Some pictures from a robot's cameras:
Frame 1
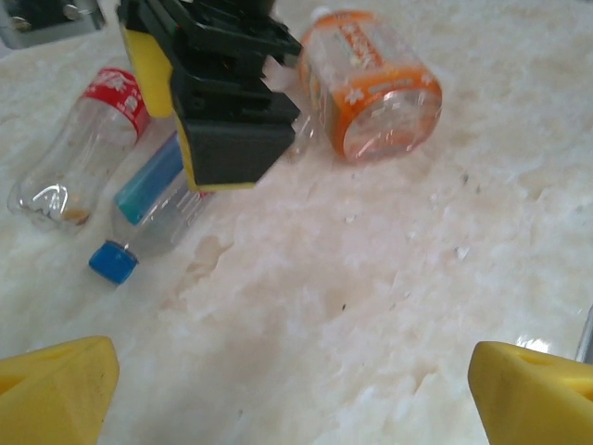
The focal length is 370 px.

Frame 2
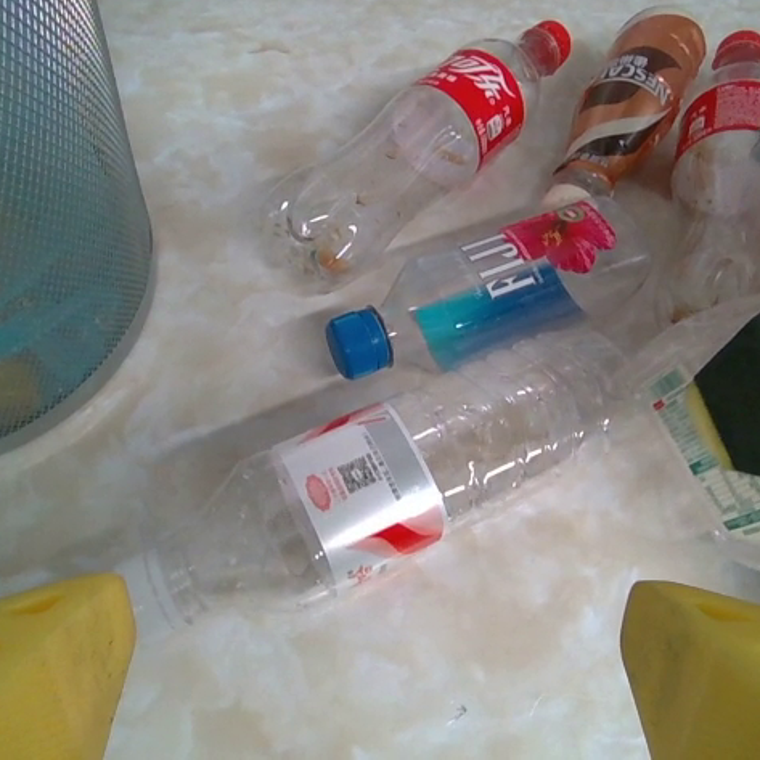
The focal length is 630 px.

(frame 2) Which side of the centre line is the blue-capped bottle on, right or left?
Right.
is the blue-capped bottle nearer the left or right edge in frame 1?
Left.
